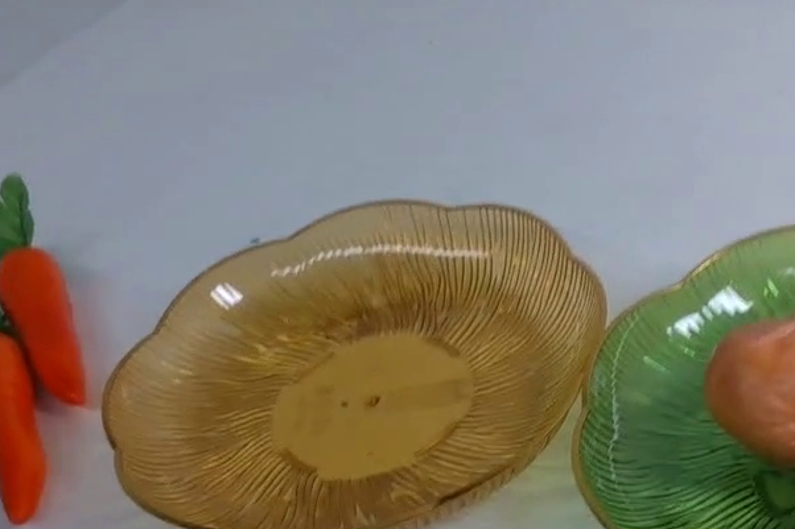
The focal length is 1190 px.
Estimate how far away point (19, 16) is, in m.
1.123
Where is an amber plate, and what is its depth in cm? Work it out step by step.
Pixel: (346, 387)
Opposite edges: (118, 476), (596, 278)
Apparent size = √((596 − 118)² + (476 − 278)²) = 517 px
Real size ≈ 23.7 cm
Depth = focal length × real size / apparent size = 1190 × 23.7 / 517 = 54.6 cm
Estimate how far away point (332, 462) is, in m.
0.551
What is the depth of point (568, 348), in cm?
55.9
